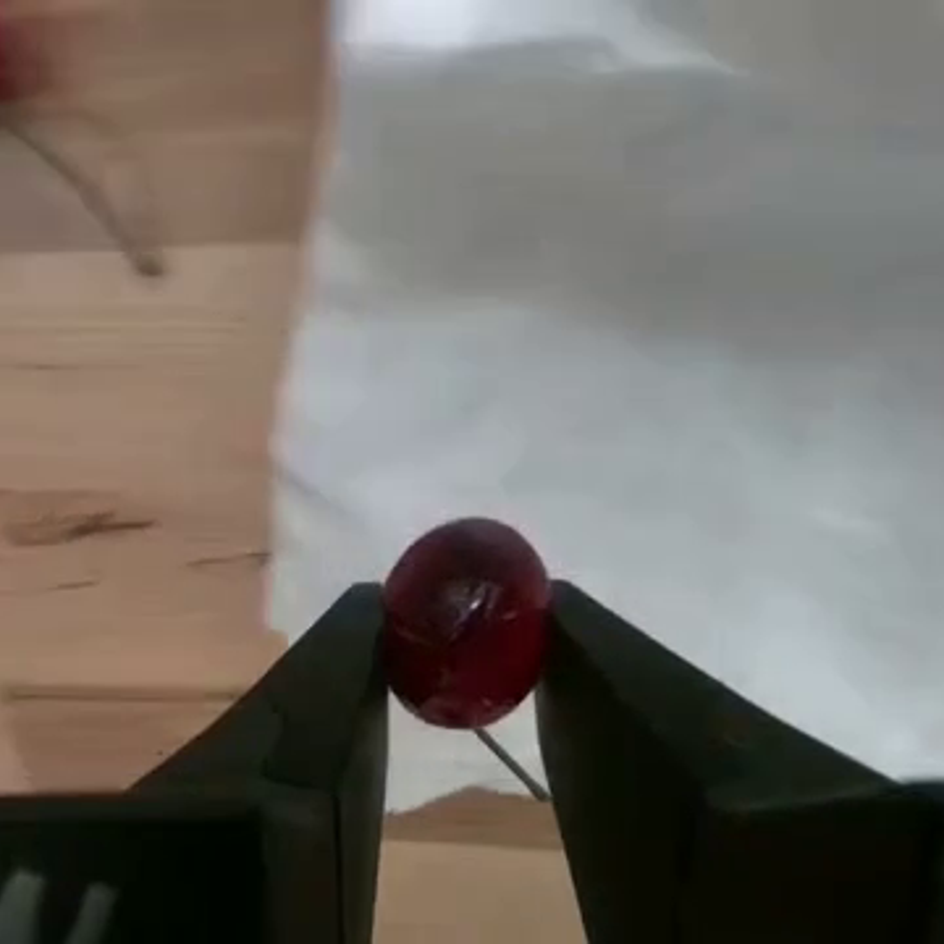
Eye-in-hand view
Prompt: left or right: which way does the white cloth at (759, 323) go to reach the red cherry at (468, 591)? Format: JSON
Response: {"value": "left"}

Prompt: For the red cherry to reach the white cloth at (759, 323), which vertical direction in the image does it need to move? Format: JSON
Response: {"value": "up"}

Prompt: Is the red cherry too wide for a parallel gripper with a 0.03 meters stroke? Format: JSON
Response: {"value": false}

